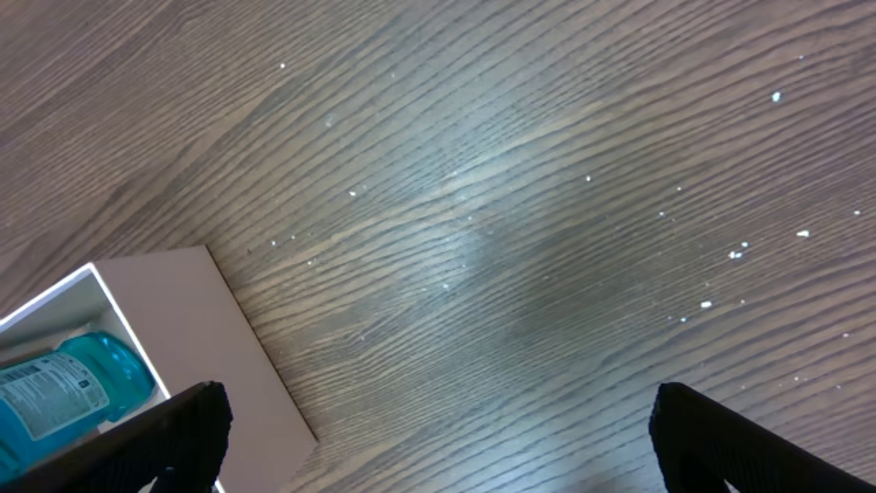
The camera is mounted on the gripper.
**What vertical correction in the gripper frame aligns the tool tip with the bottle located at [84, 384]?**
16.2 cm down

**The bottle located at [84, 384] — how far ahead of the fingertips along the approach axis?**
~18.4 cm

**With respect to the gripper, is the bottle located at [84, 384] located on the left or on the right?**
left

